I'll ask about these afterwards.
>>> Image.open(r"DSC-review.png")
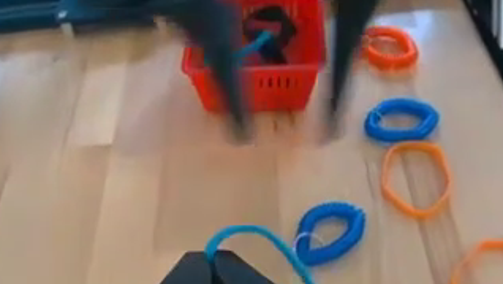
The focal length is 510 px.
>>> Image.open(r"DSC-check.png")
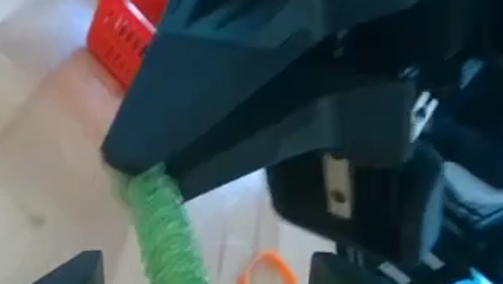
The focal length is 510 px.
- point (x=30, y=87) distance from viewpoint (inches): 12
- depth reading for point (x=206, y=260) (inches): 13
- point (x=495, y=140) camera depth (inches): 49
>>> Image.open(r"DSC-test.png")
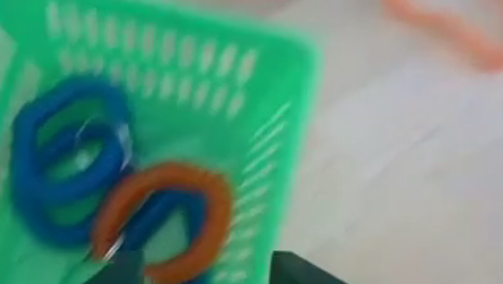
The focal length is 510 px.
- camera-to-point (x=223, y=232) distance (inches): 7
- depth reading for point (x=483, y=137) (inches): 9
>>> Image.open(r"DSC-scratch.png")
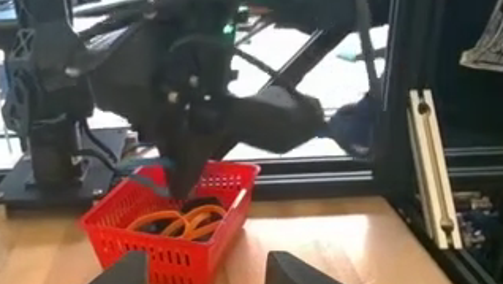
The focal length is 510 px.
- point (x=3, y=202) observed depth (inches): 19
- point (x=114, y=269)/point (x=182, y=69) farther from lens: point (x=182, y=69)
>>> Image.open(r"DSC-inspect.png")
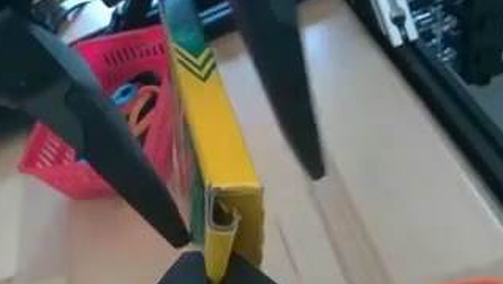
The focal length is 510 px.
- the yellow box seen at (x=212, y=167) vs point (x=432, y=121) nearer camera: yellow box seen at (x=212, y=167)
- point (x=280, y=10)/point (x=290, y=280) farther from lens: point (x=290, y=280)
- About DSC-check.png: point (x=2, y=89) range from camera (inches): 12
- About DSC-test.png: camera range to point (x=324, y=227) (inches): 8
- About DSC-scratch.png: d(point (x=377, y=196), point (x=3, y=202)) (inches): 15
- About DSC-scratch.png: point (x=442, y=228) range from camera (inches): 19
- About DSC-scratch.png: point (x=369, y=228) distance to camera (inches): 20
